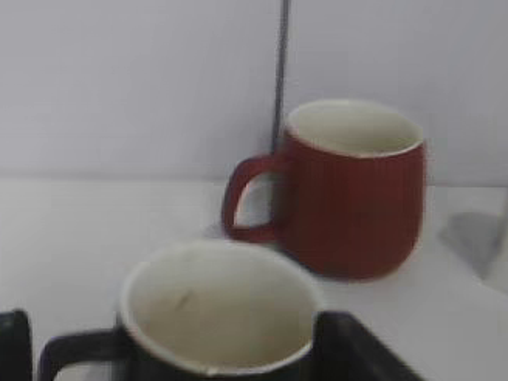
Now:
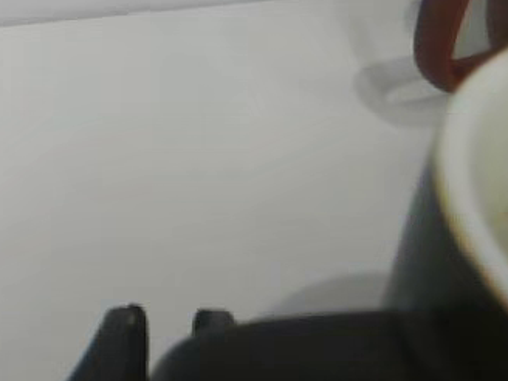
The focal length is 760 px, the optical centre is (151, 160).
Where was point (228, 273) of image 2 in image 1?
[113, 310]
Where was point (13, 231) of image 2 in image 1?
[18, 281]
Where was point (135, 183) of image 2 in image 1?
[80, 267]
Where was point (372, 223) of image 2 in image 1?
hidden
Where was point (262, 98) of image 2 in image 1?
[154, 233]
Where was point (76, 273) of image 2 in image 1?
[45, 302]
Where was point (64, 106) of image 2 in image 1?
[52, 224]
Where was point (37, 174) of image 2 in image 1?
[34, 256]
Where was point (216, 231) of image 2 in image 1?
[113, 292]
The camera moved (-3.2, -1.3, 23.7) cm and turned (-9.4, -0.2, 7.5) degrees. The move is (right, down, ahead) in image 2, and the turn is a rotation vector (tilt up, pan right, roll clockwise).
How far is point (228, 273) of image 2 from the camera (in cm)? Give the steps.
In image 1: (113, 310)
Lens distortion: small
With the camera's turn undone = (113, 310) rotated by (9.4, 0.2, -7.5) degrees = (128, 187)
Parallax in x = 128 - 228 = -100 px
Pixels from centre = 128 - 151 = -23 px
Depth = (focal length * move right - pixels from centre * move ahead) / parallax = (760 * (-3.2) - (-23) * 23.7) / (-100) = (-2432 - (-545.1)) / (-100) = -1886.9 / (-100) = 18.9 cm
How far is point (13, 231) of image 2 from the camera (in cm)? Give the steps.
In image 1: (18, 281)
Lens distortion: small
With the camera's turn undone = (18, 281) rotated by (9.4, 0.2, -7.5) degrees = (31, 171)
Parallax in y = 171 - 231 = -60 px
Pixels from centre = 171 - 160 = 11 px
Depth = (focal length * move down - pixels from centre * move ahead) / parallax = (760 * (-1.3) - 11 * 23.7) / (-60) = (-988 - 260.7) / (-60) = -1248.7 / (-60) = 20.8 cm
